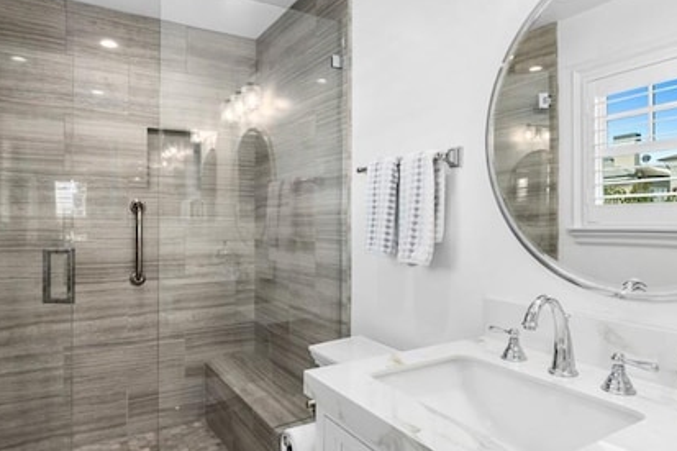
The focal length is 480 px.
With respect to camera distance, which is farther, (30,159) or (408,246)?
(30,159)

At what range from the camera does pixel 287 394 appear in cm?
210

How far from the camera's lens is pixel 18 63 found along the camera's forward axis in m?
2.46

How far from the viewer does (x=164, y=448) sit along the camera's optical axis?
7.12 feet

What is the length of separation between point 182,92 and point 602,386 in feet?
6.04

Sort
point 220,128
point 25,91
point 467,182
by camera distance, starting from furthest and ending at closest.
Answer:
1. point 25,91
2. point 220,128
3. point 467,182

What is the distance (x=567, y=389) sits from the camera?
3.27 feet

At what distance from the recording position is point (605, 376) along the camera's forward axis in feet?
3.44

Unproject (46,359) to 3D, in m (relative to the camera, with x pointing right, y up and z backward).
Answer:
(-1.42, -0.66, -2.47)

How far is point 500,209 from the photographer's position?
1382mm

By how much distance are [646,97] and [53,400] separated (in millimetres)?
2837

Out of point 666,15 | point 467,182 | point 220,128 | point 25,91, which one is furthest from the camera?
point 25,91

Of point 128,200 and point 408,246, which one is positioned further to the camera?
point 128,200

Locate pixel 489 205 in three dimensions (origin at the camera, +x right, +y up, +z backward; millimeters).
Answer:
(467, 60, -1443)

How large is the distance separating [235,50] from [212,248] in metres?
0.85

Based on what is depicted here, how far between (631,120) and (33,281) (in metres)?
2.56

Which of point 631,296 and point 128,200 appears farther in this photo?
point 128,200

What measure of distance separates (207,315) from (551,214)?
5.03 ft

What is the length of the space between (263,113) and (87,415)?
1.93m

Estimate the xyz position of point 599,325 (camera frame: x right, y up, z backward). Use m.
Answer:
(0.62, -0.24, -1.10)

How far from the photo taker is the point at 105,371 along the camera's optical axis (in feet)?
9.13

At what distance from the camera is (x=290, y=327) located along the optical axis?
86.7 inches

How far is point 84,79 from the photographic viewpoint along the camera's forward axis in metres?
2.75
